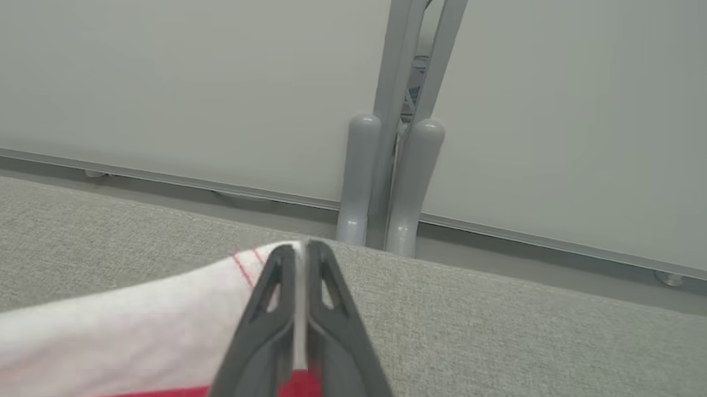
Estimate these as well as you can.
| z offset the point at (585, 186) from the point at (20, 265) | 32.2 cm |
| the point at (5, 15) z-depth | 43.8 cm |
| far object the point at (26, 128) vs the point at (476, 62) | the point at (26, 128) |
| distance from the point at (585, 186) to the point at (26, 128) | 77.9 cm |
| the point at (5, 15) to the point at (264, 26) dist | 32.8 cm |
